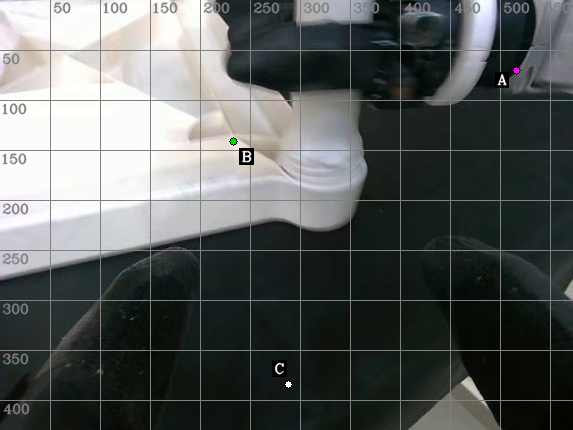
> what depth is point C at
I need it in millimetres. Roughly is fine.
Roughly 166 mm from the viewpoint.
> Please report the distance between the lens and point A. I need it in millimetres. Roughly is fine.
Point A sits about 154 mm away.
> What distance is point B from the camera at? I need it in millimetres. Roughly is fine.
It's about 221 mm away.
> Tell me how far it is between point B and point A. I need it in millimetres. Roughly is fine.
It's about 148 mm.
